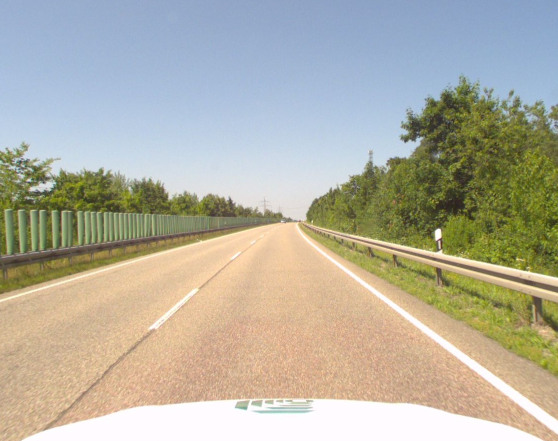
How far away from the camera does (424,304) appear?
846cm

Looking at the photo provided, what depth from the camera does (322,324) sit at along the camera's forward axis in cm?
685

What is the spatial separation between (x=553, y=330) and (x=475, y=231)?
38.6ft

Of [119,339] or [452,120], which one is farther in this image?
[452,120]

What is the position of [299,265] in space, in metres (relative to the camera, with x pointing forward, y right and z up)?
(15.66, 0.61, -1.43)

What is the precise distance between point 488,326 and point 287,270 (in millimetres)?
7942

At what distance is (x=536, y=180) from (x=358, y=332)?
40.2ft

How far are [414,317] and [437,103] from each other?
20.6 m

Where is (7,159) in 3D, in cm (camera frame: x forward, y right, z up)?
(3259, -1863, 410)

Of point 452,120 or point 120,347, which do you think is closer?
point 120,347

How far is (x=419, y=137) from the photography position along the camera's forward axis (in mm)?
26735

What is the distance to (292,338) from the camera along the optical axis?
6.07m

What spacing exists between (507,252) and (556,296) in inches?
344

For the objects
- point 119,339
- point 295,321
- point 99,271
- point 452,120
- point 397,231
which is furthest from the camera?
point 397,231

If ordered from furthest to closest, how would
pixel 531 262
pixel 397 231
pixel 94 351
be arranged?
pixel 397 231, pixel 531 262, pixel 94 351

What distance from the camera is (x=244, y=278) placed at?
12329mm

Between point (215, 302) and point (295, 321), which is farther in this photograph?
point (215, 302)

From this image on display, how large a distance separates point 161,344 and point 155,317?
5.32 ft

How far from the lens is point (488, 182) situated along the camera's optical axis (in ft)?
67.0

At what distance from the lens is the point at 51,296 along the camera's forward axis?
32.2 feet

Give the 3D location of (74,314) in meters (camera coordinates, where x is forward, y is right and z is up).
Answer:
(7.88, -3.38, -1.53)

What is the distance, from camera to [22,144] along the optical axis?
105 feet

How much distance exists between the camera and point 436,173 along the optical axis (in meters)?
24.3
